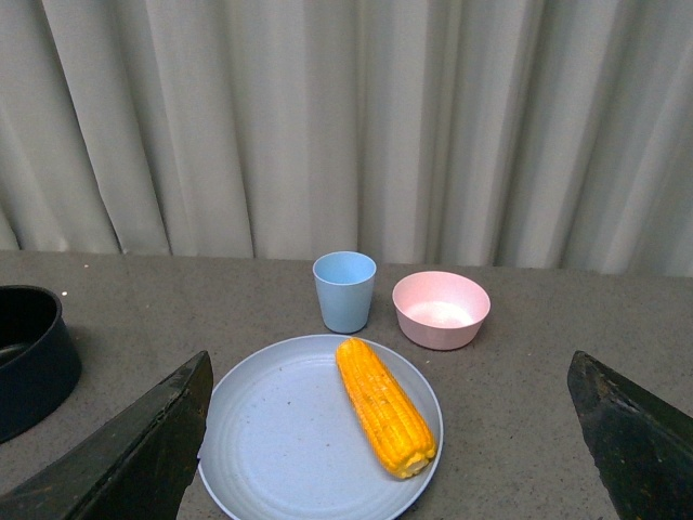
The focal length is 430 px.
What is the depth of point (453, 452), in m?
0.40
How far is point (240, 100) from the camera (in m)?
0.60
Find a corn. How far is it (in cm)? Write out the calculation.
Pixel: (384, 406)
Edge pixels: (359, 419), (405, 393)
Size in pixels = sqrt((405 - 359)^2 + (419 - 393)^2) = 53 px
Actual size ≈ 4.8 cm
Distance from the camera = focal length * actual size / size in pixels = 430 * 4.8 / 53 = 38.9 cm
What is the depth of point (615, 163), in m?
0.62
